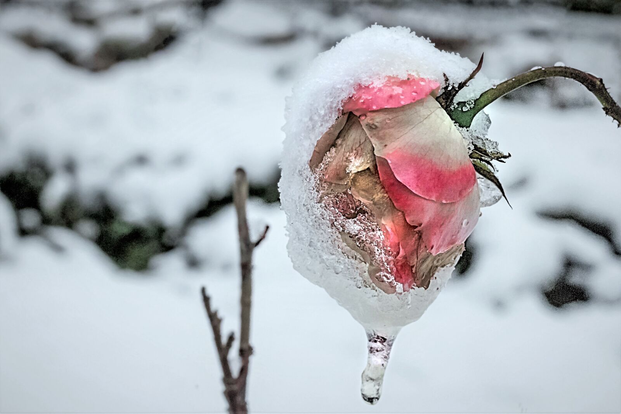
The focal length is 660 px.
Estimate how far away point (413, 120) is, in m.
0.143
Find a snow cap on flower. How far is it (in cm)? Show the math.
Location: (376, 174)
Endpoints: (376, 25), (376, 328)
Apparent size = 328 - 25 = 303 px
True size: about 6.8 cm
Distance = focal length * true size / apparent size = 660 * 6.8 / 303 = 14.8 cm
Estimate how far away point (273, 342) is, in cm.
22.2
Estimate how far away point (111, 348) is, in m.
0.225
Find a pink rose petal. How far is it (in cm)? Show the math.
Location: (433, 213)
Endpoints: (379, 177), (469, 234)
Apparent size = sqrt((469 - 379)^2 + (234 - 177)^2) = 107 px
True size: about 2.3 cm
Distance = focal length * true size / apparent size = 660 * 2.3 / 107 = 14.2 cm
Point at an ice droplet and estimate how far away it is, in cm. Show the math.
Location: (375, 366)
Endpoints: (369, 403), (381, 335)
Apparent size = sqrt((381 - 369)^2 + (403 - 335)^2) = 69 px
True size: about 1.8 cm
Distance = focal length * true size / apparent size = 660 * 1.8 / 69 = 17.2 cm
